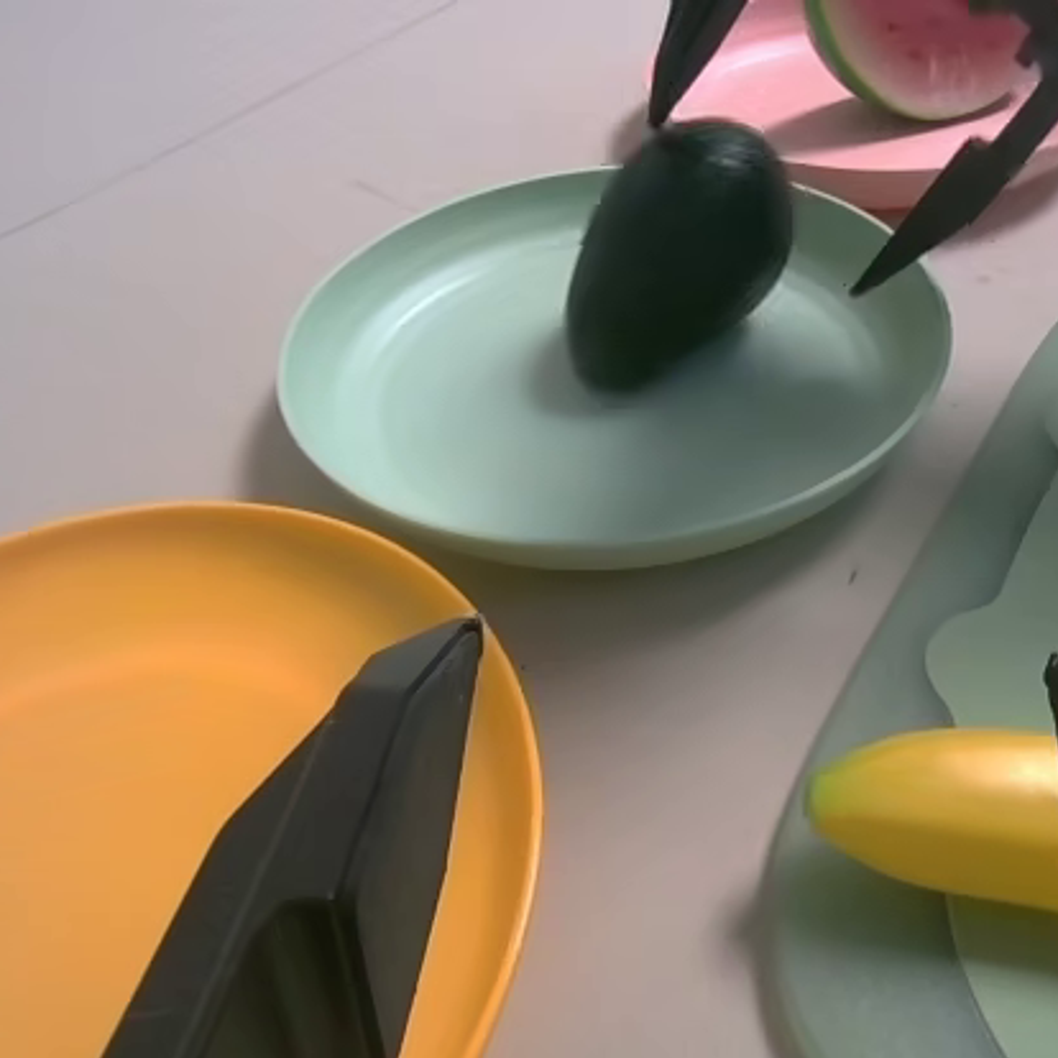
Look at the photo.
<question>Of the two, the avocado at (686, 249) and the watermelon wedge at (918, 57), which is closest to the camera? Reply in plain English.</question>
<answer>The avocado, it seems.</answer>
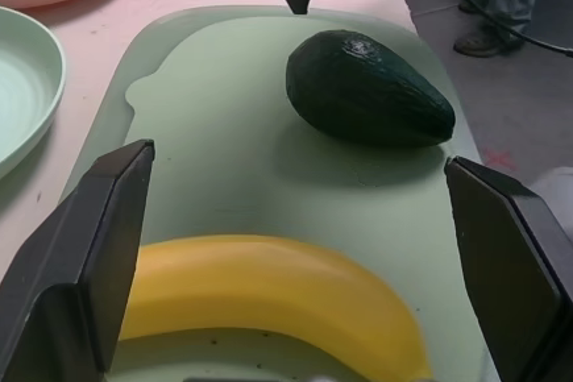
<question>Of the two, the banana at (297, 289) and the avocado at (352, 87), which is closest to the camera? Reply in plain English.</question>
<answer>The banana, it seems.</answer>
